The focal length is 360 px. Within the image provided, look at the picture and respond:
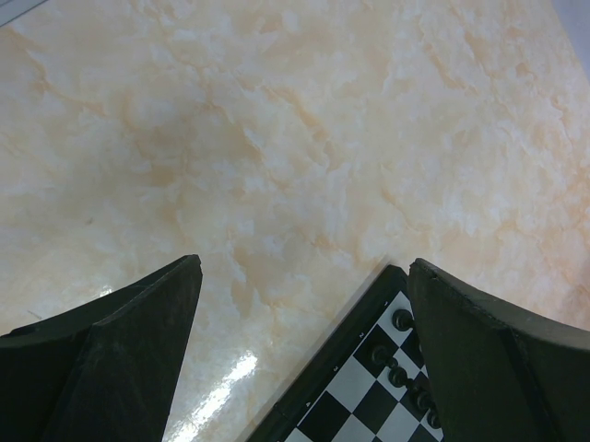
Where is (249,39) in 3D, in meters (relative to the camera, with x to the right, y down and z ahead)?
(-0.036, -0.129, 0.253)

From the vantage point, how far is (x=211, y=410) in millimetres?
246

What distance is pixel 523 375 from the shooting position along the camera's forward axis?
0.07 metres

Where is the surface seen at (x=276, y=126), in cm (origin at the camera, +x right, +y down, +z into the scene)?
(-1.7, -6.9, 26.2)

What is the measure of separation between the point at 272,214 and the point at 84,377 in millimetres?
194

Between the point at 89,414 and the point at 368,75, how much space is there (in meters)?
0.29

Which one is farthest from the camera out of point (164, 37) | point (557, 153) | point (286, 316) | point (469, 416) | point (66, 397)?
point (557, 153)

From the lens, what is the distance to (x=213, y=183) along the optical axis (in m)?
0.24

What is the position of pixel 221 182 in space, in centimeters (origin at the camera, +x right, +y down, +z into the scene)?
(-5.3, -2.7, 24.7)

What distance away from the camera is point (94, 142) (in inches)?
8.48

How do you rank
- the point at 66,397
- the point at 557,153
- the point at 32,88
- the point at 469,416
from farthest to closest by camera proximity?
1. the point at 557,153
2. the point at 32,88
3. the point at 469,416
4. the point at 66,397

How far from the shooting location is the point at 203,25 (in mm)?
240

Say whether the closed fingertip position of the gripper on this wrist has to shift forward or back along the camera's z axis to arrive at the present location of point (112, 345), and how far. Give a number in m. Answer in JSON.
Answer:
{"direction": "back", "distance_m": 0.066}

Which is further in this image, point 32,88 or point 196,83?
point 196,83

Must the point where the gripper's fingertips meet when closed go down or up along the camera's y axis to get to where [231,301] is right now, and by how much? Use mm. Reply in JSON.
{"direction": "down", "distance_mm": 37}

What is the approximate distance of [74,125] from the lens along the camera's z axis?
0.21m

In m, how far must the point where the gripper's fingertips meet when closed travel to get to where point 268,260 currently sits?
0.12

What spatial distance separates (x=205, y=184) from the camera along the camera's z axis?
242 millimetres

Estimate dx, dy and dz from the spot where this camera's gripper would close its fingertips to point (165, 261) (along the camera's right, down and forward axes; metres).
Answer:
(-0.088, 0.007, 0.084)

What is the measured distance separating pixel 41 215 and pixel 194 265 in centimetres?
12.4

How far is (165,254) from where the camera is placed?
233 mm

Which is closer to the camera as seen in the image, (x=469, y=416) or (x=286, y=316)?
(x=469, y=416)

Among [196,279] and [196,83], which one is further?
[196,83]

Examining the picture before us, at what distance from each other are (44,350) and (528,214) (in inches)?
16.82

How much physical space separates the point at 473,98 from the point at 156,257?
315 millimetres

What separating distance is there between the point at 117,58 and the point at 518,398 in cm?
25.5

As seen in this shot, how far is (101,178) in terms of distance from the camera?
21.7 centimetres
